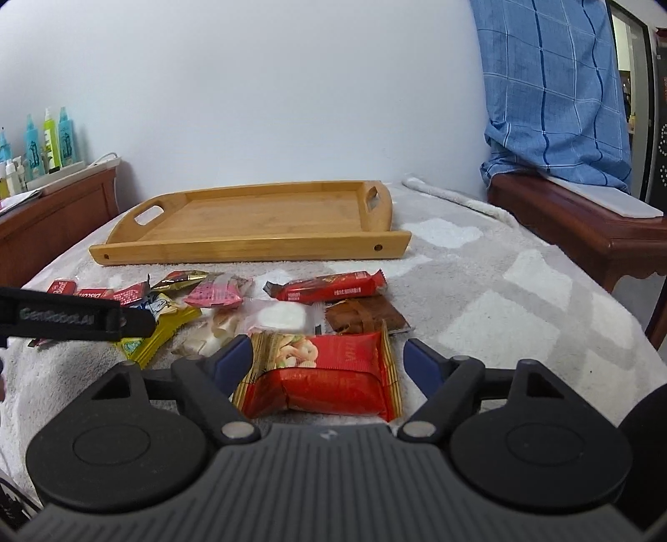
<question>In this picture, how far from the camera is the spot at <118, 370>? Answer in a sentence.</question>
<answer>Looking through the camera, the spot at <118, 370> is about 7.3 cm away.</answer>
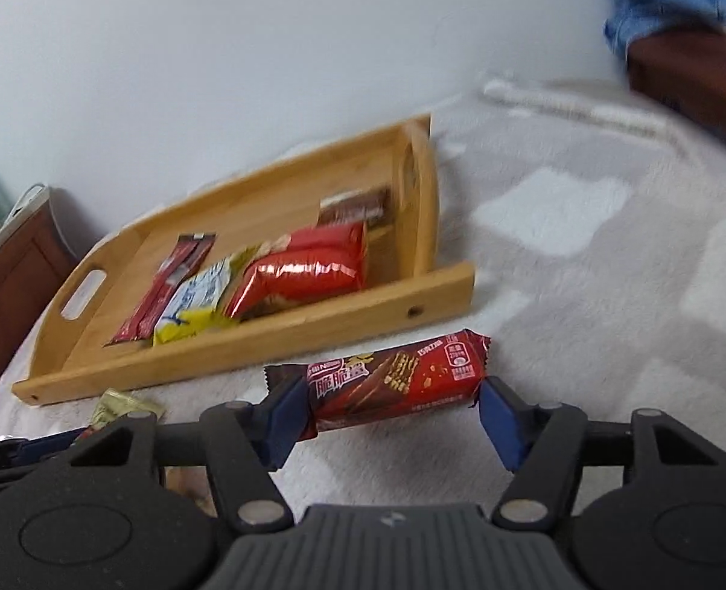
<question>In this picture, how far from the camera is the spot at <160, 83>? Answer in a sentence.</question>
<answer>Looking through the camera, the spot at <160, 83> is about 57.4 cm away.</answer>
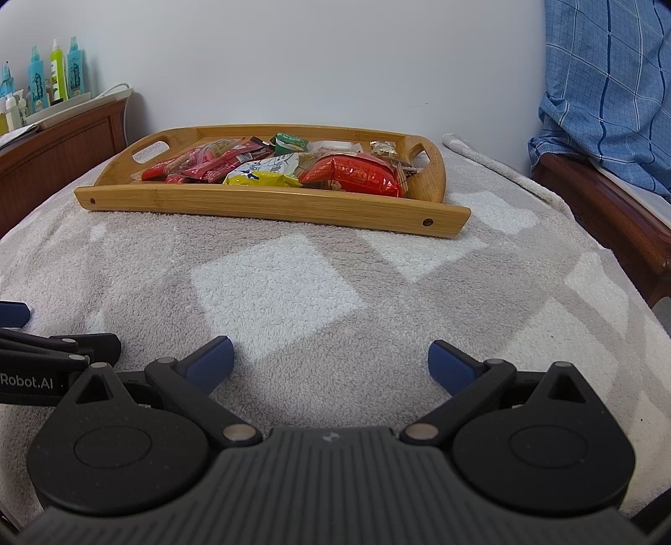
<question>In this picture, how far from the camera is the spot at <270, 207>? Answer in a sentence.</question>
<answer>Looking through the camera, the spot at <270, 207> is about 23.3 cm away.</answer>
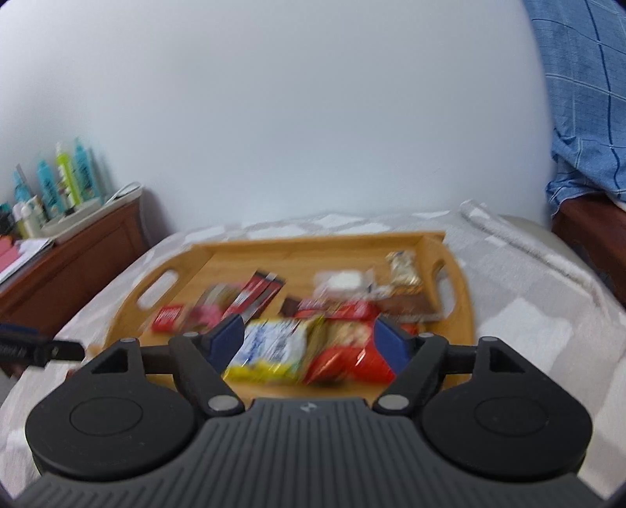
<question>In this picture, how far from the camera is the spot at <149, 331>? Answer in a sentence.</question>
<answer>Looking through the camera, the spot at <149, 331> is about 28.8 cm away.</answer>
